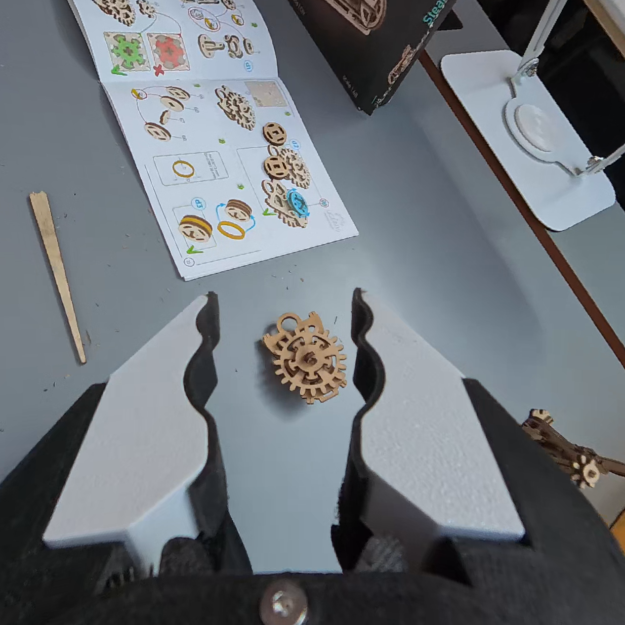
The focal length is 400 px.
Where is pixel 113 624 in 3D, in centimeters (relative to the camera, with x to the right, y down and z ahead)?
(-2.4, 3.8, 4.5)

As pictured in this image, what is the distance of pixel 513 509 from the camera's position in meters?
0.066

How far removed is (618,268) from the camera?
1.475 feet

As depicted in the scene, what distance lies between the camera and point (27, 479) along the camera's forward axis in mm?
66

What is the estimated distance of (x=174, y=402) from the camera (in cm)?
8.4

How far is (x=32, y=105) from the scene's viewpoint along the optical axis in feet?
0.796

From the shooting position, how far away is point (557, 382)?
347mm

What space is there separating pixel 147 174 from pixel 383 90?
20.9 cm

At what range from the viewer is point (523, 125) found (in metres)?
0.453

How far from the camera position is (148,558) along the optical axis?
6.2cm

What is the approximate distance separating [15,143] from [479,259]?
35.2 centimetres

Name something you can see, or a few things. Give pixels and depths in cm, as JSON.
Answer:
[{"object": "wooden gear assembly", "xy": [306, 357], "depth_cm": 23.5}, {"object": "booklet", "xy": [195, 95], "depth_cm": 29.3}, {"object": "wooden stick", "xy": [57, 272], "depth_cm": 21.1}]

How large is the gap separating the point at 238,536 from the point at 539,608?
17.5cm

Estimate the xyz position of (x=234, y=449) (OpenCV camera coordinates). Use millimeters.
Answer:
(-45, 78, 219)
